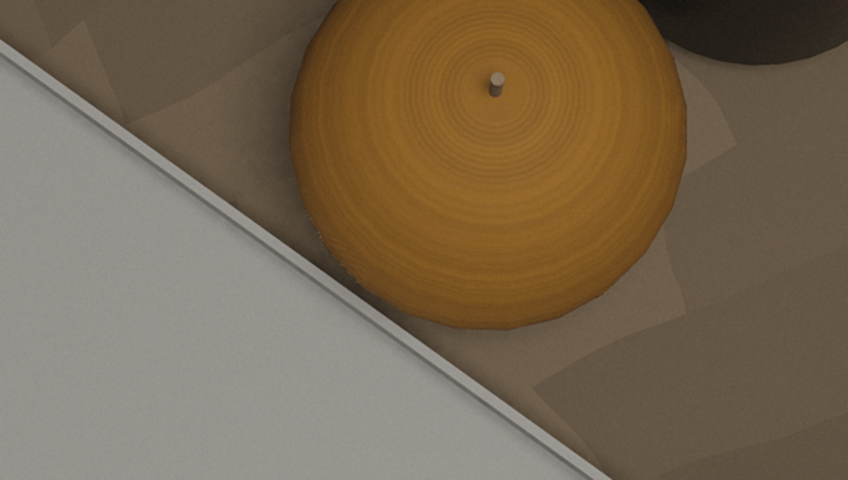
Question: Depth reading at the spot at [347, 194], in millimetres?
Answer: Around 363 mm.

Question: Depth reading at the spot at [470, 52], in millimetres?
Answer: Around 353 mm.

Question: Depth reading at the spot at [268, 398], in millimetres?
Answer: Around 417 mm.

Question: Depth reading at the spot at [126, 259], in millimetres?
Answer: Around 422 mm.

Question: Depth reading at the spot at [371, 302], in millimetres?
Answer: Around 424 mm.

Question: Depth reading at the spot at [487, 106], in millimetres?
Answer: Around 351 mm.

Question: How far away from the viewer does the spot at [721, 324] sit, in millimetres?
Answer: That's 423 mm.

